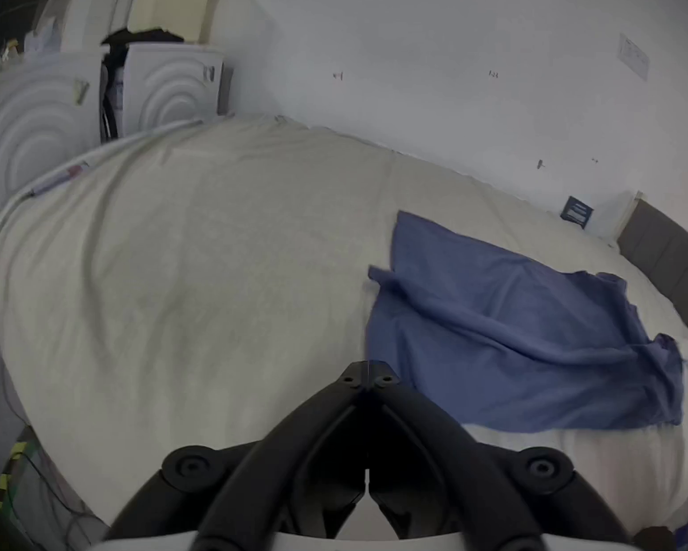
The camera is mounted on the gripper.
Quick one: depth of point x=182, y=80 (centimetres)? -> approximately 73.7 centimetres
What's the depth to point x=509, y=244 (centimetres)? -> approximately 42.9 centimetres
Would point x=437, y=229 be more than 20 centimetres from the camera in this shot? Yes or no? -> yes
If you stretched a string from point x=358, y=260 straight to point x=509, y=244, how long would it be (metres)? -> approximately 0.350 metres
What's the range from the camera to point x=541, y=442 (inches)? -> approximately 5.9 inches
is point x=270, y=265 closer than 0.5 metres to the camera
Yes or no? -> yes
